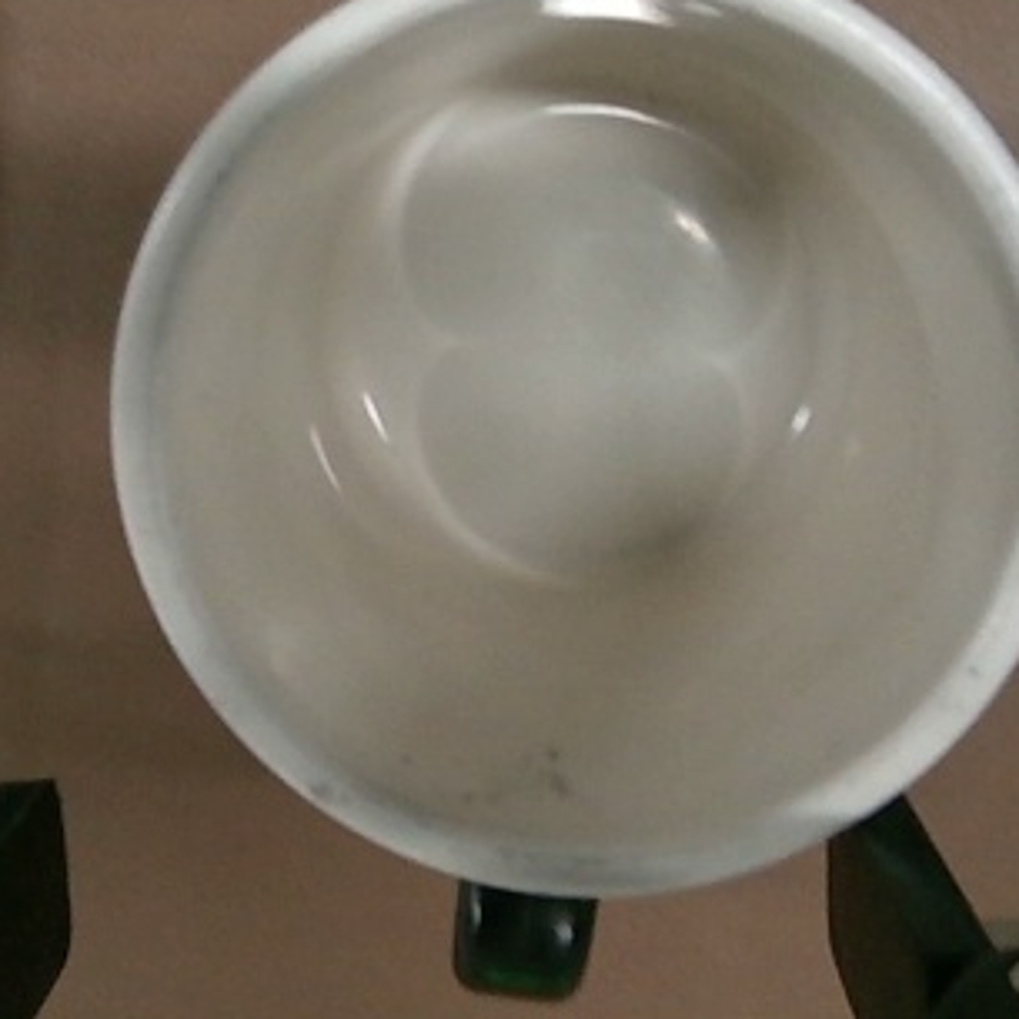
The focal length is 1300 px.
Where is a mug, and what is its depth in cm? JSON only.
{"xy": [603, 389], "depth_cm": 19.8}
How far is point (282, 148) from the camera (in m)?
0.161
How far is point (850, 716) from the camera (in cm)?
14.8
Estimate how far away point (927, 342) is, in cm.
17.1
